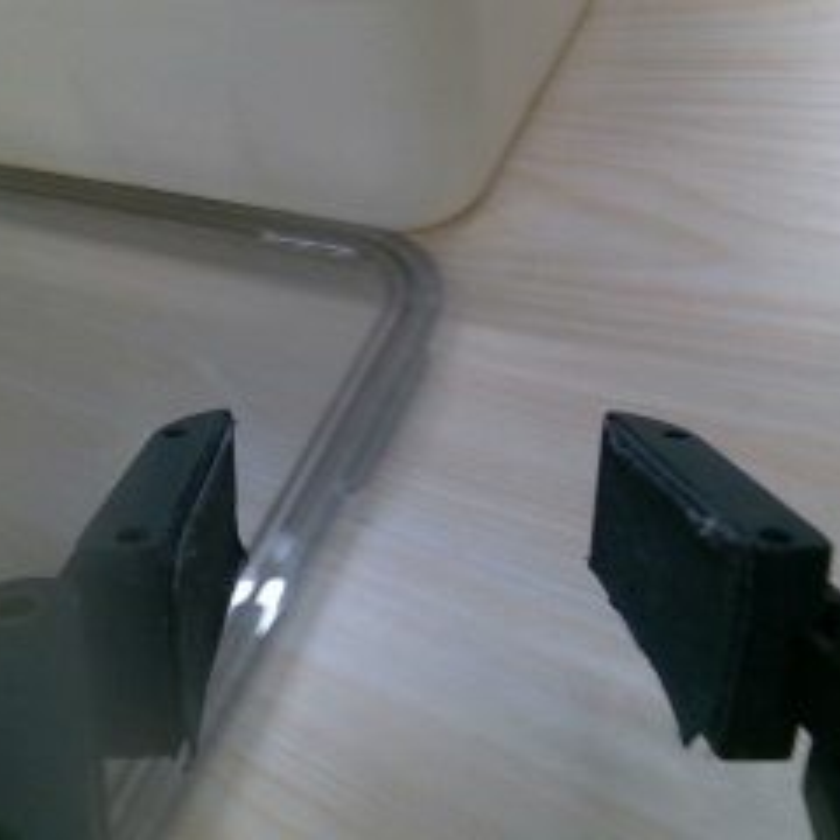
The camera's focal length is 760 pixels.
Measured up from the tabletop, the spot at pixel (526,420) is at 0 mm.
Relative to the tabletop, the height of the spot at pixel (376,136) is 38 mm.
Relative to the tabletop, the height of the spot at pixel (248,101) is 46 mm.
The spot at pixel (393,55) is 60 mm above the tabletop.
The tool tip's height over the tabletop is 55 mm.
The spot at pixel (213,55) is 60 mm above the tabletop.
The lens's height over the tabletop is 151 mm.
